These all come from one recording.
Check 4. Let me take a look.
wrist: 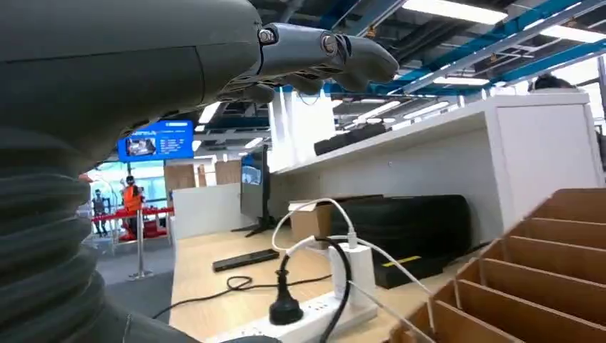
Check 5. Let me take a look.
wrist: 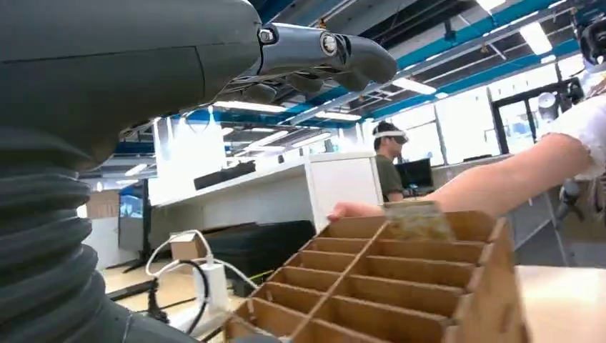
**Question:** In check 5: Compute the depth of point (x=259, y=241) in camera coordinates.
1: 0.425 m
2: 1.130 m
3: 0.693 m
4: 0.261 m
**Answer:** 3

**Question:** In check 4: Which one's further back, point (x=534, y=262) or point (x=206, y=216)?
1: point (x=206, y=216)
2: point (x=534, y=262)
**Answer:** 1

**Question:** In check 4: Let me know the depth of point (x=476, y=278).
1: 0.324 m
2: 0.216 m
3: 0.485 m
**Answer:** 2

